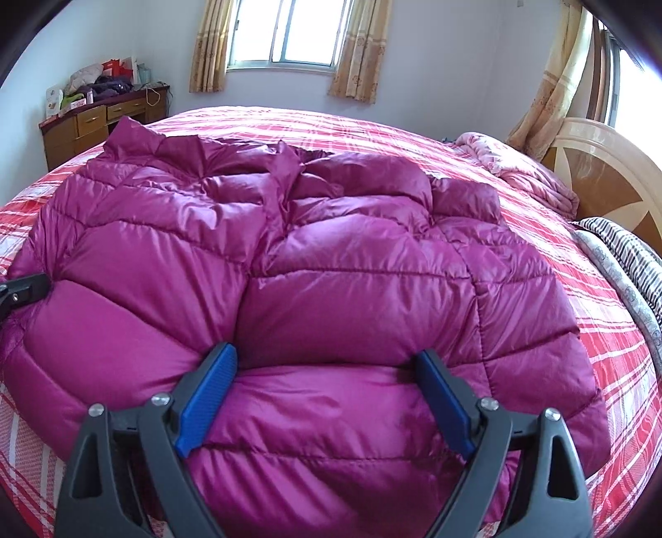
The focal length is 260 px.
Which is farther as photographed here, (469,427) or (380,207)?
(380,207)

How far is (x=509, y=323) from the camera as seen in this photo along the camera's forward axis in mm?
114

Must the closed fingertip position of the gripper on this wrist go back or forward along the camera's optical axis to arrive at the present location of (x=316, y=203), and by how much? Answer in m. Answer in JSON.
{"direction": "forward", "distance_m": 0.036}

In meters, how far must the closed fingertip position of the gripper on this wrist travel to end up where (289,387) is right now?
0.035

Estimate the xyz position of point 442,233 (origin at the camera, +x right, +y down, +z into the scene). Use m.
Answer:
(0.085, -0.036, 0.165)

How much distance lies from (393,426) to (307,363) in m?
0.047

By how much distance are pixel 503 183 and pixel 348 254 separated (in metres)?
0.886

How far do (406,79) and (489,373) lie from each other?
7.300 feet

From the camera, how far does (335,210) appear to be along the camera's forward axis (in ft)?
0.508

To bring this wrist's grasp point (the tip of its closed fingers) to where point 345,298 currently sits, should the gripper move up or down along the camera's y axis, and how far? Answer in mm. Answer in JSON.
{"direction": "up", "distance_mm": 30}

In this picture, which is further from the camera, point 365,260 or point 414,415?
point 365,260

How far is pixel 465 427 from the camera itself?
0.202 ft

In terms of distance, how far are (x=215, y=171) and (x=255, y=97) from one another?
2157 millimetres

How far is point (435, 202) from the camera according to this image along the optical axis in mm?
193

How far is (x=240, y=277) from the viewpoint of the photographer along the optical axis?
0.118m

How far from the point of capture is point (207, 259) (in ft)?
0.370

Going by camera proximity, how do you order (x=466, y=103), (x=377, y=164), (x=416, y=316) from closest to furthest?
1. (x=416, y=316)
2. (x=377, y=164)
3. (x=466, y=103)

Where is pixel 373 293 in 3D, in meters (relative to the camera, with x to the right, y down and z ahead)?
(0.023, 0.004, 0.114)

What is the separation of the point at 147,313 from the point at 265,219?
8.1 cm

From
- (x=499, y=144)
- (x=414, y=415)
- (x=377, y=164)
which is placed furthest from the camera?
(x=499, y=144)

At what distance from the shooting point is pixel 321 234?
5.21 inches

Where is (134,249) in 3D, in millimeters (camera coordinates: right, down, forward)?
(-91, -16, 98)

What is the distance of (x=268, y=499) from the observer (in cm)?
6.1

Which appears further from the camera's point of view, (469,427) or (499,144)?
(499,144)

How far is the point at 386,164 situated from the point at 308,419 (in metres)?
0.185

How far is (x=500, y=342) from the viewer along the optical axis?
11.0 centimetres

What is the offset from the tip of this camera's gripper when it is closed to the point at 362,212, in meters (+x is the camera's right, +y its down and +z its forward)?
(0.024, -0.080, 0.023)
